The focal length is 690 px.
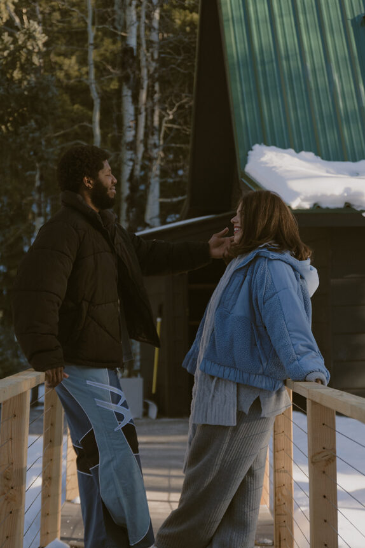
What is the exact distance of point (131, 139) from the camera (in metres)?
13.1

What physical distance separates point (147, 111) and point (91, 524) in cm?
1302

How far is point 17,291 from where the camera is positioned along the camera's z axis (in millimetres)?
2793

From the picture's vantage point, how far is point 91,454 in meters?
2.99

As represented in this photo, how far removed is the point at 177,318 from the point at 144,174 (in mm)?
9430

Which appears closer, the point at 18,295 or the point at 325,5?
the point at 18,295

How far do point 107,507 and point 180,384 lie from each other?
6.19 m

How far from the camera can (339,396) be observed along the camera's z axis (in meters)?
2.25

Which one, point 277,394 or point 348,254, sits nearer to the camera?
point 277,394

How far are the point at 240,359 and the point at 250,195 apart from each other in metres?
0.72

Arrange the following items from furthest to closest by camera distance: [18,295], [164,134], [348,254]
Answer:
[164,134] > [348,254] > [18,295]

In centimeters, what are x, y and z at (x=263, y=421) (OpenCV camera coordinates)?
(35, 63, 297)

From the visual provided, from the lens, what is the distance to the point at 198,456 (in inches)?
119

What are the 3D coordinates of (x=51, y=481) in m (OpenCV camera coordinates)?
(-0.68, 1.08, 3.60)

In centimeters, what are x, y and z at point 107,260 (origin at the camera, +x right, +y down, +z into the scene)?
(-33, -6, 307)

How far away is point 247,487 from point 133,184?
10.3 meters

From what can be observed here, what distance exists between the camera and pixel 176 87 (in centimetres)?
1638

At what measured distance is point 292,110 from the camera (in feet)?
23.1

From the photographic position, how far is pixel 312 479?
261 cm

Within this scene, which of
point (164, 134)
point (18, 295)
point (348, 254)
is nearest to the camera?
point (18, 295)

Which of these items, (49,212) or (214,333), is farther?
(49,212)

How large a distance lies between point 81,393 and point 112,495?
0.45 metres

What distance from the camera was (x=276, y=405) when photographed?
2965mm
